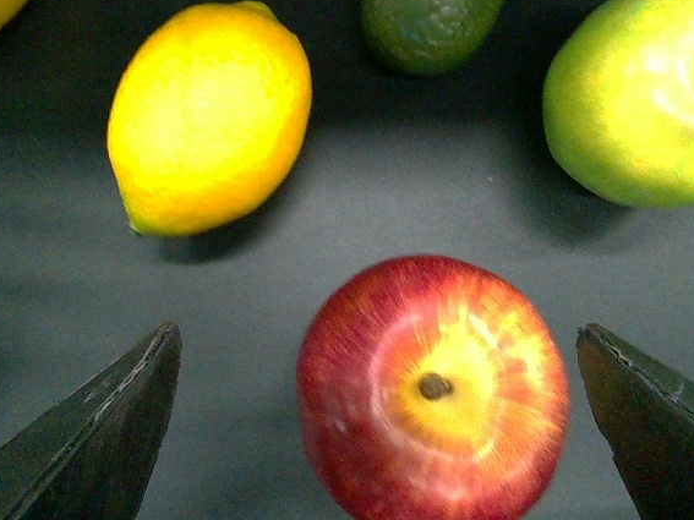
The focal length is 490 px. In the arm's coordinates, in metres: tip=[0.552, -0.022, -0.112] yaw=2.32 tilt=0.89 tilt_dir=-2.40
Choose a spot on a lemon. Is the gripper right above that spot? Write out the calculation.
Lemon: at (211, 116)
Where the gripper would land: (363, 356)
Error right in the picture ≈ -0.047 m
Error up in the picture ≈ 0.071 m
Picture right, in the arm's axes = (cos(yaw), sin(yaw)) = (cos(2.32), sin(2.32)) = (-0.681, 0.732)
Picture up, in the arm's axes = (-sin(yaw), cos(yaw)) = (-0.732, -0.681)
Move = error right × picture right + error up × picture up = -0.047 × (-0.681, 0.732) + 0.071 × (-0.732, -0.681) = (-0.020, -0.083) m
New position = tip + move = (0.552, -0.022) + (-0.020, -0.083) = (0.532, -0.105) m
Distance to move = √((-0.020)² + (-0.083)²) = 0.085 m
Lined up (within 0.02 m)? 0.085 ≥ 0.02, so no
